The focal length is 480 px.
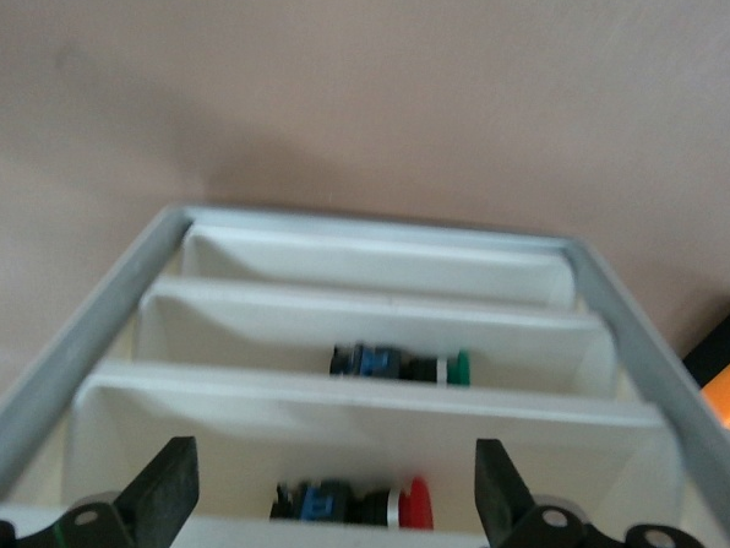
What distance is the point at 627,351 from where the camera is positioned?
24.4 centimetres

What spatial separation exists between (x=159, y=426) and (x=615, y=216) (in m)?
0.299

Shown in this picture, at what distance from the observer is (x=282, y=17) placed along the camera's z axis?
268 millimetres

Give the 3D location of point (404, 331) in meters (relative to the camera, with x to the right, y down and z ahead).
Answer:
(0.022, 0.032, 0.263)

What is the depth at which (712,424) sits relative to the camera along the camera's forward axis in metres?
0.193

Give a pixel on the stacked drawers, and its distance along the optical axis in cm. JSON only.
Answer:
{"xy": [374, 411], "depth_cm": 19.9}

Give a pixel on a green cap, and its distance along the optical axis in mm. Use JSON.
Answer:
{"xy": [399, 363], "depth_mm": 265}

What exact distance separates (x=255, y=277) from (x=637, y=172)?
258 millimetres

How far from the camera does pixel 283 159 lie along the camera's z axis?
311 millimetres

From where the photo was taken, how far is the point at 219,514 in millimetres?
255

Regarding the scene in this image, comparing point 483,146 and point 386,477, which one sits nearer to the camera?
point 386,477

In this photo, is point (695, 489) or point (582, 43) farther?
point (582, 43)

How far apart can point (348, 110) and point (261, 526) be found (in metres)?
0.232

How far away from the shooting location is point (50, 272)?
0.374m

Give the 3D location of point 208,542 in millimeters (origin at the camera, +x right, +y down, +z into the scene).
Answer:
(-46, 80, 138)

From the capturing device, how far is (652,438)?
207 millimetres

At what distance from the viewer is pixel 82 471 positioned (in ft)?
0.639

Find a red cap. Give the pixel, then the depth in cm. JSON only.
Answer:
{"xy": [418, 505], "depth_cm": 22.2}

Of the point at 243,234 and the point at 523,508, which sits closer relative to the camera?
the point at 523,508

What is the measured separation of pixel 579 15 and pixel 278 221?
210 mm
